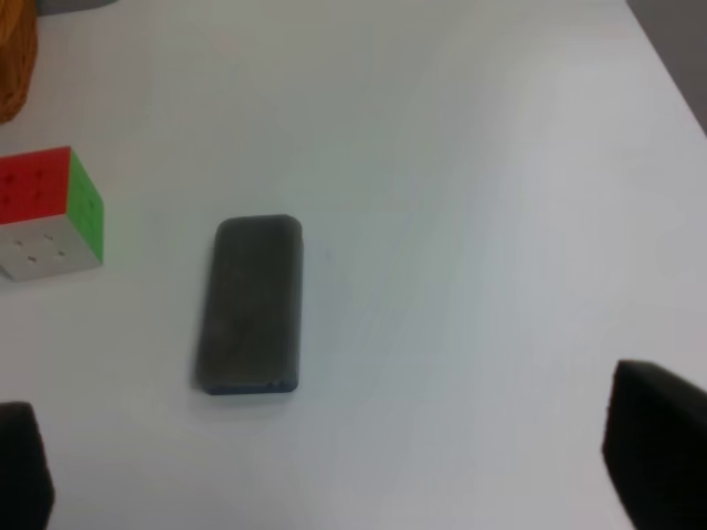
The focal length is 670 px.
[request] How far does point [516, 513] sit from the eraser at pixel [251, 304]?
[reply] Roughly 0.159 metres in a straight line.
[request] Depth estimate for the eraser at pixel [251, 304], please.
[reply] Estimated at 0.344 metres.
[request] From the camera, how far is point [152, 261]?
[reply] About 0.382 metres from the camera.
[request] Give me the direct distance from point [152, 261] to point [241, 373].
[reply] Roughly 0.102 metres in a straight line.
